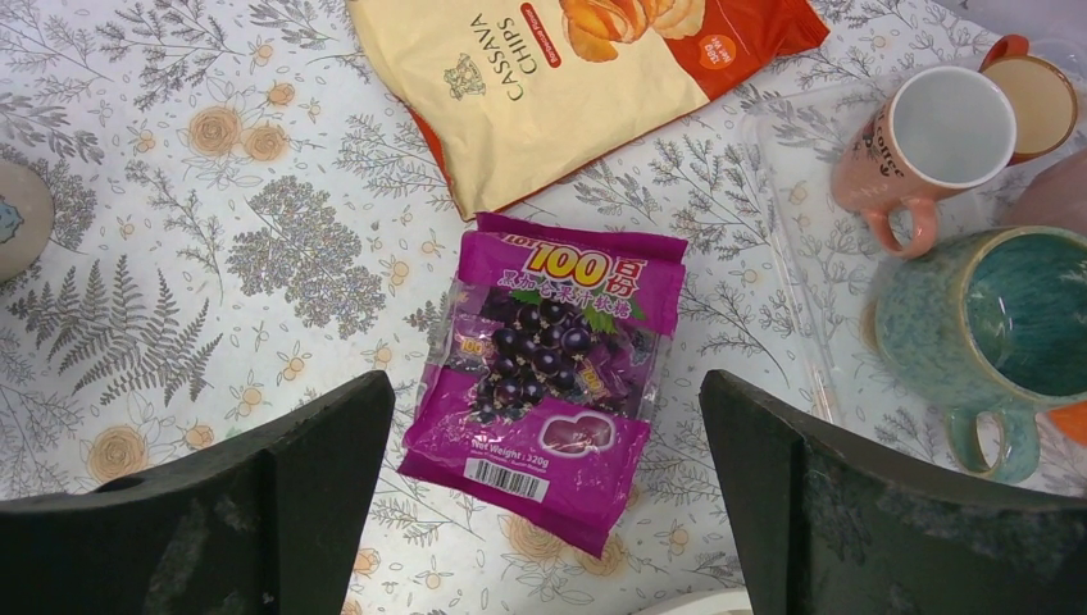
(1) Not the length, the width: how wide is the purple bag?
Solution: 119 mm
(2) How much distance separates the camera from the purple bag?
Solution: 294 mm
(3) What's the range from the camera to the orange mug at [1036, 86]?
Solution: 334 mm
